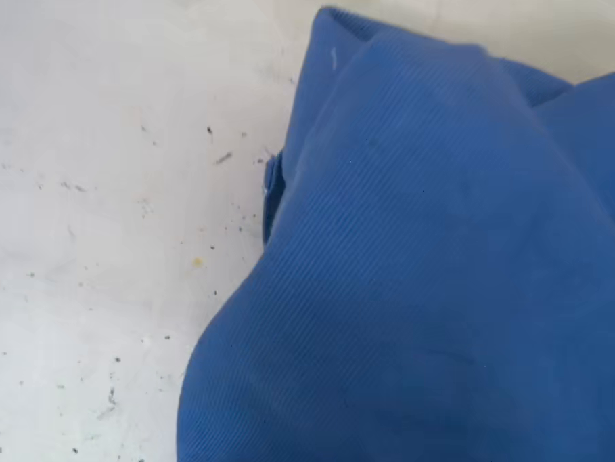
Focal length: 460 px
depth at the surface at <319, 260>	0.124 meters
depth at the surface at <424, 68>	0.127 meters
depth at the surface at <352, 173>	0.125 meters
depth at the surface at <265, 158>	0.241 meters
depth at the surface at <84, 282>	0.207 meters
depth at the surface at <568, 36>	0.312 meters
